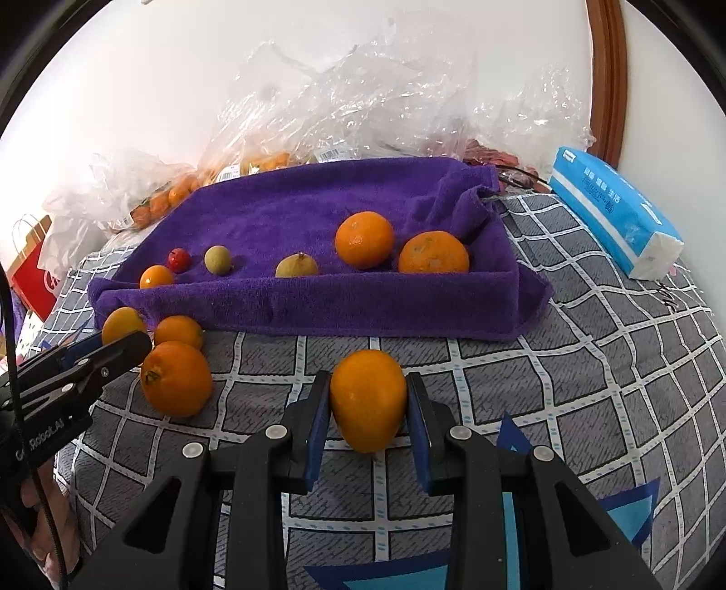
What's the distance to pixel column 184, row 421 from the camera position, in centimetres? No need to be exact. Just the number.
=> 13
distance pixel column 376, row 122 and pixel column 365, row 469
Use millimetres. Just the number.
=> 328
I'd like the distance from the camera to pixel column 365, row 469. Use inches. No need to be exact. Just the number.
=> 4
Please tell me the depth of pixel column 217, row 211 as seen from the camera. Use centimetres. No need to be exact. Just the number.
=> 29
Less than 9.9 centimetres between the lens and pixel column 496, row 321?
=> No
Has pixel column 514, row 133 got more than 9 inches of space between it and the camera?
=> Yes
